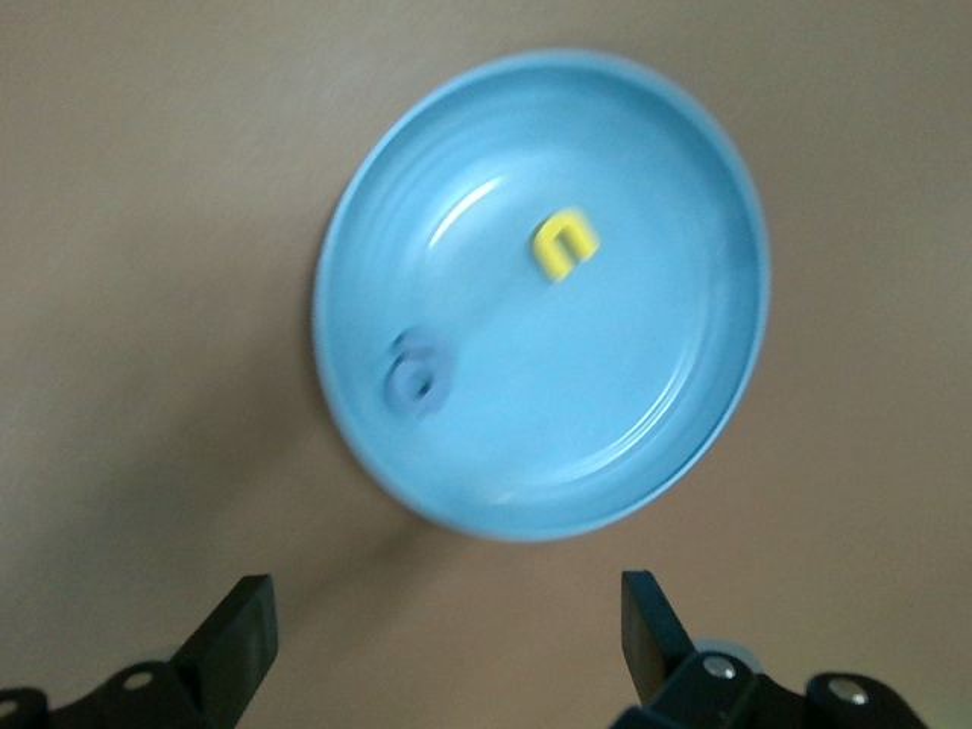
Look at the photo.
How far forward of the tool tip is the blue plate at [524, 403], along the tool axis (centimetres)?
10.4

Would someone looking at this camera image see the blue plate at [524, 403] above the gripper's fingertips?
yes

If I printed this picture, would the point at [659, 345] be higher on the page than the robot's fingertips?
yes

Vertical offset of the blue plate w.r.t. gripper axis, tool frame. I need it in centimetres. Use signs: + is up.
+3.2

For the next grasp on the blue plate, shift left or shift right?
right

